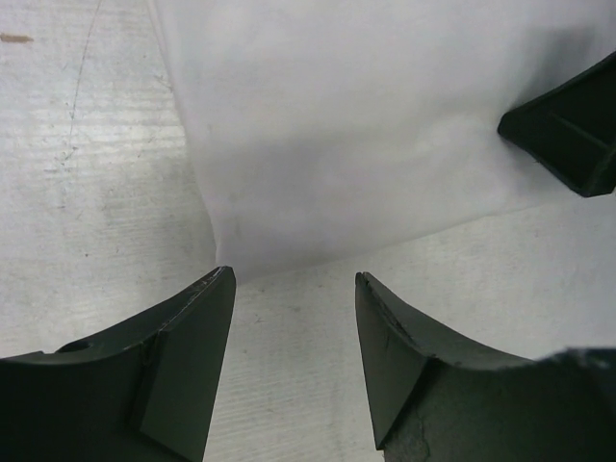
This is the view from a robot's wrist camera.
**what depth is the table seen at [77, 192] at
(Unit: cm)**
18.8 cm

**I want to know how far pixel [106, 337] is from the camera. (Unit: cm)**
8.1 cm

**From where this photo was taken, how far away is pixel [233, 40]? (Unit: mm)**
194 mm

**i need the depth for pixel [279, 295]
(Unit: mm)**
228 mm

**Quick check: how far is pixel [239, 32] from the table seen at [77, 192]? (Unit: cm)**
11.6 cm

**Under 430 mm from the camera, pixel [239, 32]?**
Yep

